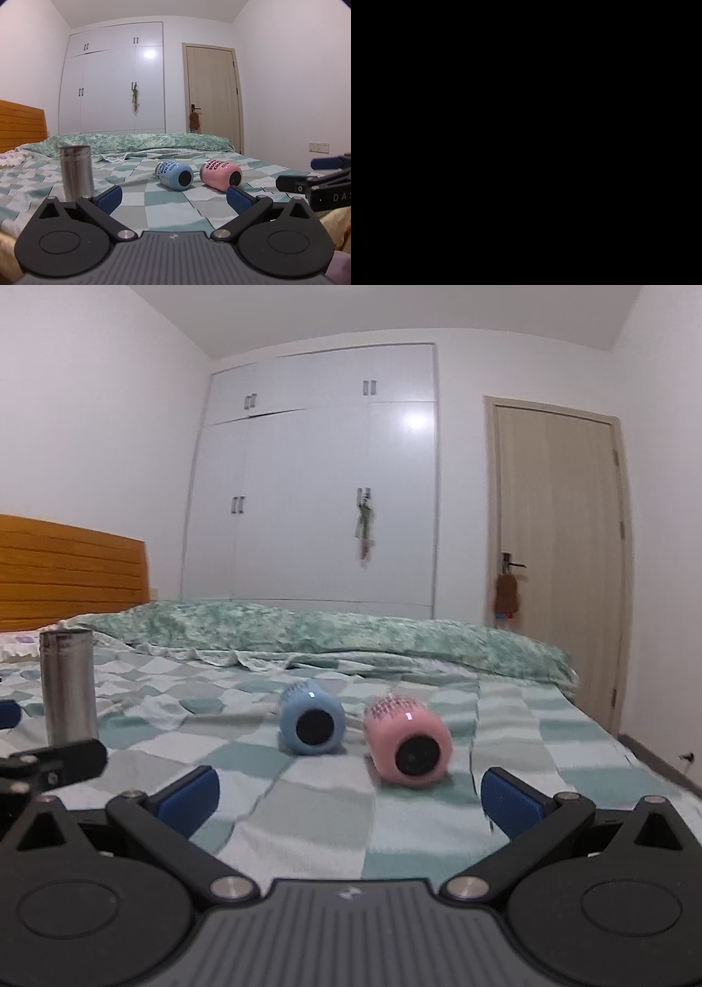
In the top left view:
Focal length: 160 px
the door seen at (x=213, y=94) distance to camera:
2.312 m
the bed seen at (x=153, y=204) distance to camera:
0.346 m
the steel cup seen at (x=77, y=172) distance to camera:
0.231 m
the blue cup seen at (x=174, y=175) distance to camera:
0.433 m
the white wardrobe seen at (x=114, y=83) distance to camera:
2.140 m
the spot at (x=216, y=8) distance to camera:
1.895 m
